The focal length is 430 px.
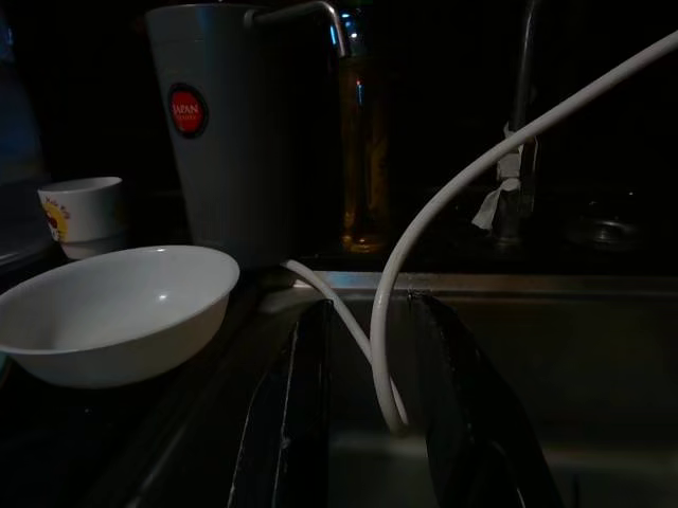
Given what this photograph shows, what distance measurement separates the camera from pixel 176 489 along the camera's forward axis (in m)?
0.25

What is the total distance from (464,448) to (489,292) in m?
0.35

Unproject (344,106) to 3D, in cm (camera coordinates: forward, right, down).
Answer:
(42.9, 0.7, -13.8)

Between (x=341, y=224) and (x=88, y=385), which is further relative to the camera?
(x=341, y=224)

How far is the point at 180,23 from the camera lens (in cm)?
34.6

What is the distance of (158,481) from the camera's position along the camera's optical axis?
0.778ft

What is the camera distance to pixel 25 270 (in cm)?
45.4

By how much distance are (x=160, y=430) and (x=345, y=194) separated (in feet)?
0.95

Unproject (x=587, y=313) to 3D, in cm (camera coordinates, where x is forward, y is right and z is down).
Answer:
(38.4, 22.9, 6.6)

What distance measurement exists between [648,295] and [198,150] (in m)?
0.43

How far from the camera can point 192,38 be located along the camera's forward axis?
35.0 centimetres

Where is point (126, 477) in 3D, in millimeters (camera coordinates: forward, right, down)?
(222, -113, 126)

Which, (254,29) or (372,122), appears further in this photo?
(372,122)

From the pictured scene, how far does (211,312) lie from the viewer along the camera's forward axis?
257 mm

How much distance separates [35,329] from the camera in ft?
0.93

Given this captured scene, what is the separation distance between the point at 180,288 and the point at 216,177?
0.372 ft

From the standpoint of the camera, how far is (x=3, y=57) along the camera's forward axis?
44.7 centimetres

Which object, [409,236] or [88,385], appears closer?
[88,385]

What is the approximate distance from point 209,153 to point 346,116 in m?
0.14

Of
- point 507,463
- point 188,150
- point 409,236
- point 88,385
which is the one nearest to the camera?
point 507,463

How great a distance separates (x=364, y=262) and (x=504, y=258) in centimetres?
14.5

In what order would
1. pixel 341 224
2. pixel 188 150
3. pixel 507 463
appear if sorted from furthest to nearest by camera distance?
pixel 341 224 > pixel 188 150 > pixel 507 463

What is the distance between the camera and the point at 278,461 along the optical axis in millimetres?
61
